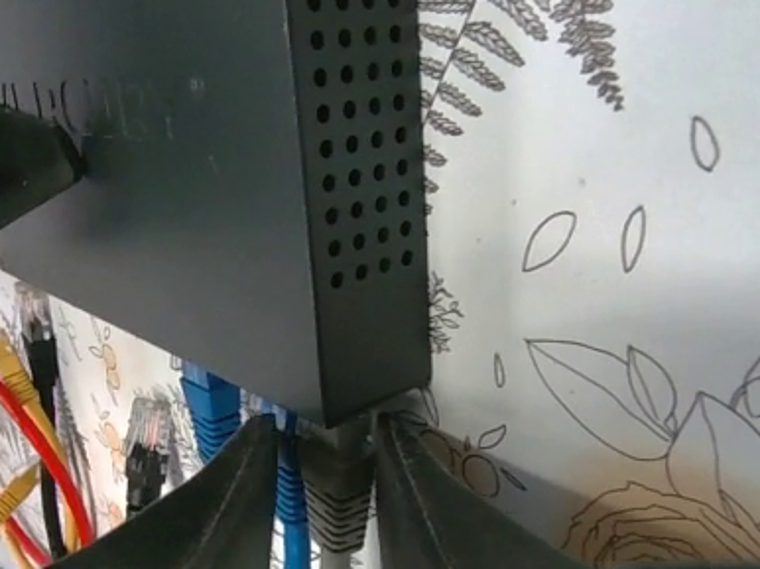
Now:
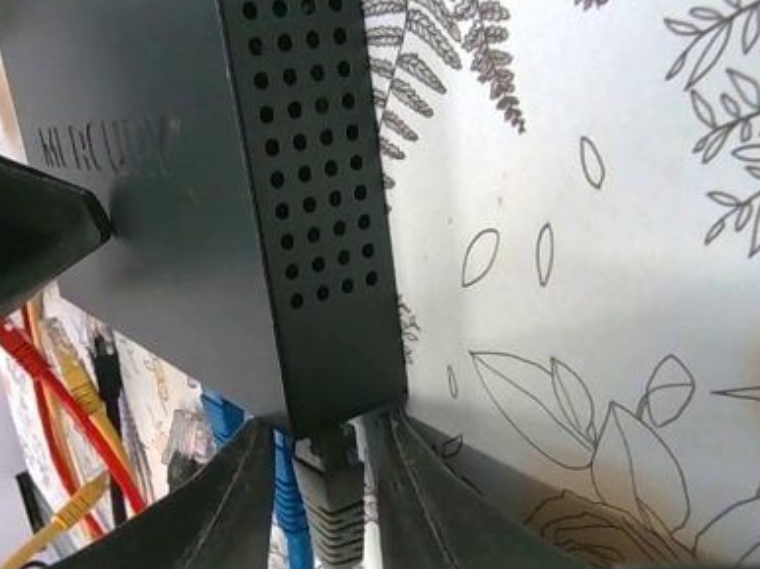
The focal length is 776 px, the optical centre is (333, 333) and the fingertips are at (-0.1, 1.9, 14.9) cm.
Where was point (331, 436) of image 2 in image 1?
[352, 423]
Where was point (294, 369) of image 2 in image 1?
[329, 351]
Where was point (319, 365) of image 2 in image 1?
[352, 349]
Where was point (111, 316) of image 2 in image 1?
[72, 291]
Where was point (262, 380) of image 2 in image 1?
[282, 363]
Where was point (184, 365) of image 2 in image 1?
[169, 344]
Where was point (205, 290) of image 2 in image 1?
[216, 266]
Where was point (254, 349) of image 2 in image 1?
[276, 330]
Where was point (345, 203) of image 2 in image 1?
[387, 178]
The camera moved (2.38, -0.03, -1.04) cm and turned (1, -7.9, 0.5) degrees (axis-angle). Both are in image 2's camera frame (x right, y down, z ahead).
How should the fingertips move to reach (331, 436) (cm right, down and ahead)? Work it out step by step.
Same point in image 1: (352, 423)
Lens distortion: small
Without the rotation = (352, 423) rotated by (-1, 7.9, -0.5) degrees = (461, 437)
Shift in x = 461 − 331 = 130 px
Pixels from centre = 461 − 333 = 128 px
Depth = (focal length × move right − pixels from centre × move ahead) / shift = (776 × 2.38 − 128 × (-1.04)) / 130 = (1846.88 − (-133.12)) / 130 = 1980 / 130 = 15.2 cm
Right of the camera = (x − centre x) × depth / focal length = (331 − 333) × 15.2 / 776 = 0.0 cm
Down from the camera = (y − centre y) × depth / focal length = (436 − 333) × 15.2 / 776 = 2.0 cm
Offset = (right, down, depth) − fingertips = (0.0, 2.0, 15.2) − (-0.1, 1.9, 14.9) = (0.1, 0.1, 0.3) cm
Between the fingers? yes
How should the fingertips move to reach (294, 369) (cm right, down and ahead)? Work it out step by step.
Same point in image 1: (329, 351)
Lens distortion: small
Without the rotation = (329, 351) rotated by (-1, 7.9, -0.5) degrees = (437, 364)
Shift in x = 437 − 294 = 143 px
Pixels from centre = 437 − 333 = 104 px
Depth = (focal length × move right − pixels from centre × move ahead) / shift = (776 × 2.38 − 104 × (-1.04)) / 143 = (1846.88 − (-108.16)) / 143 = 1955.04 / 143 = 13.7 cm
Right of the camera = (x − centre x) × depth / focal length = (294 − 333) × 13.7 / 776 = -0.7 cm
Down from the camera = (y − centre y) × depth / focal length = (369 − 333) × 13.7 / 776 = 0.6 cm
Offset = (right, down, depth) − fingertips = (-0.7, 0.6, 13.7) − (-0.1, 1.9, 14.9) = (-0.6, -1.3, -1.2) cm
Between the fingers? maybe
